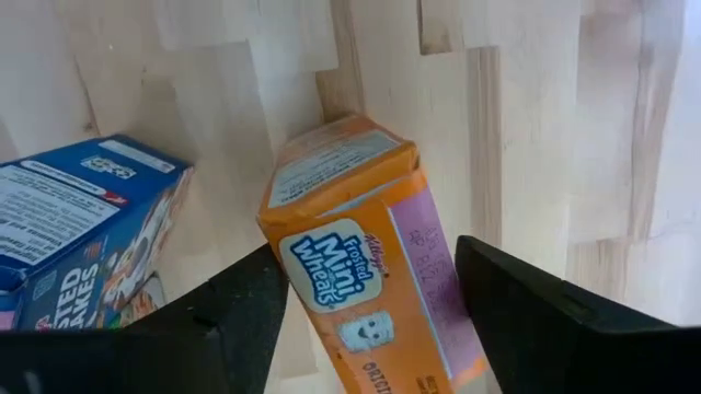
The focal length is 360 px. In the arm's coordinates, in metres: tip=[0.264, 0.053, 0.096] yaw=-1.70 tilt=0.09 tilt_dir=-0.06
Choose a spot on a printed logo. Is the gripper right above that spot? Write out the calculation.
Printed logo: pixel (334, 275)
Going straight down, the gripper lands at: (382, 255)
Gap right in the image ≈ -0.014 m
Gap up in the image ≈ 0.005 m (measured parallel to the ground, though from here the point appears below the landing spot)
Image right, in the arm's axes = (cos(yaw), sin(yaw)) = (cos(-1.70), sin(-1.70)) = (-0.129, -0.992)
Image up, in the arm's axes = (-sin(yaw), cos(yaw)) = (0.992, -0.129)
Move = gap right × image right + gap up × image up = -0.014 × (-0.129, -0.992) + 0.005 × (0.992, -0.129) = (0.007, 0.013) m
New position = tip + move = (0.264, 0.053) + (0.007, 0.013) = (0.271, 0.066) m
Length of the move = √(0.007² + 0.013²) = 0.015 m
Lined up (within 0.02 m)? 0.015 < 0.02, so yes
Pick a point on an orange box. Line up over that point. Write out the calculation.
Orange box: pixel (348, 222)
Going straight down, the gripper lands at: (382, 255)
Gap right in the image ≈ -0.011 m
Gap up in the image ≈ 0.019 m
Image right, in the arm's axes = (cos(yaw), sin(yaw)) = (cos(-1.70), sin(-1.70)) = (-0.129, -0.992)
Image up, in the arm's axes = (-sin(yaw), cos(yaw)) = (0.992, -0.129)
Move = gap right × image right + gap up × image up = -0.011 × (-0.129, -0.992) + 0.019 × (0.992, -0.129) = (0.020, 0.008) m
New position = tip + move = (0.264, 0.053) + (0.020, 0.008) = (0.284, 0.061) m
Length of the move = √(0.020² + 0.008²) = 0.022 m
Already lined up (within 0.02 m)? 0.022 ≥ 0.02, so no
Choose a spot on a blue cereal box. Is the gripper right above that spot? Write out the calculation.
Blue cereal box: pixel (93, 193)
Going straight down, the gripper lands at: (382, 255)
Gap right in the image ≈ -0.103 m
Gap up in the image ≈ 0.013 m
Image right, in the arm's axes = (cos(yaw), sin(yaw)) = (cos(-1.70), sin(-1.70)) = (-0.129, -0.992)
Image up, in the arm's axes = (-sin(yaw), cos(yaw)) = (0.992, -0.129)
Move = gap right × image right + gap up × image up = -0.103 × (-0.129, -0.992) + 0.013 × (0.992, -0.129) = (0.026, 0.100) m
New position = tip + move = (0.264, 0.053) + (0.026, 0.100) = (0.290, 0.153) m
Length of the move = √(0.026² + 0.100²) = 0.103 m
Lined up (within 0.02 m)? 0.103 ≥ 0.02, so no
